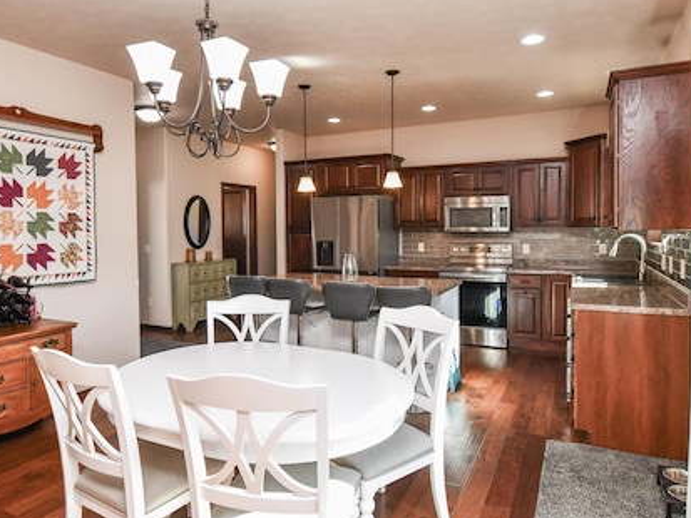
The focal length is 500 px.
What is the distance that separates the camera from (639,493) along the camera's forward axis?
8.06ft

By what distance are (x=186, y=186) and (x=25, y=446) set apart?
3957 millimetres

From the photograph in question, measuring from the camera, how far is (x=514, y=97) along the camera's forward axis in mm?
4950

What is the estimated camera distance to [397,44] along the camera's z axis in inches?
136

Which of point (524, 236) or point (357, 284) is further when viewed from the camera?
point (524, 236)

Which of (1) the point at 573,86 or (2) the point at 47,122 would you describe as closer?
(2) the point at 47,122

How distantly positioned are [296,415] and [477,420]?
2.35 metres

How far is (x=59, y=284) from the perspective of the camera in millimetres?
3684

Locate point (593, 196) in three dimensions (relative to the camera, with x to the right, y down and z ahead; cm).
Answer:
(247, -63, 500)

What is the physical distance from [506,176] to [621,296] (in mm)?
2612

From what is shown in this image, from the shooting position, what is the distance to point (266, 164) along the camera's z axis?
8.06 metres

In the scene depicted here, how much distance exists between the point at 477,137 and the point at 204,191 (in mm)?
3607

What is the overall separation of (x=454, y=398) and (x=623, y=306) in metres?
1.47

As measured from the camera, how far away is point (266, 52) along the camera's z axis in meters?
3.55

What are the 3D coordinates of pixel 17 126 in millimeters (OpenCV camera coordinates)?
(-2266, -922, 3394)

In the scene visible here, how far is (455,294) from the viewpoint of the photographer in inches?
171

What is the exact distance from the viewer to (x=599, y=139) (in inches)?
190

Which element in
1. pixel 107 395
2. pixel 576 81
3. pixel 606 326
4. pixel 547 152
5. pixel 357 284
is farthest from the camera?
pixel 547 152

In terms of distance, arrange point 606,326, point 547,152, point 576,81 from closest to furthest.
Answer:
point 606,326
point 576,81
point 547,152

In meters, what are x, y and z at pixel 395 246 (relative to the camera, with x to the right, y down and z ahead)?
(0.62, -0.16, 6.24)

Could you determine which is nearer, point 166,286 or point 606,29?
point 606,29

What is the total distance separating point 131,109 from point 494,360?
4030mm

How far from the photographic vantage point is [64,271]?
145 inches
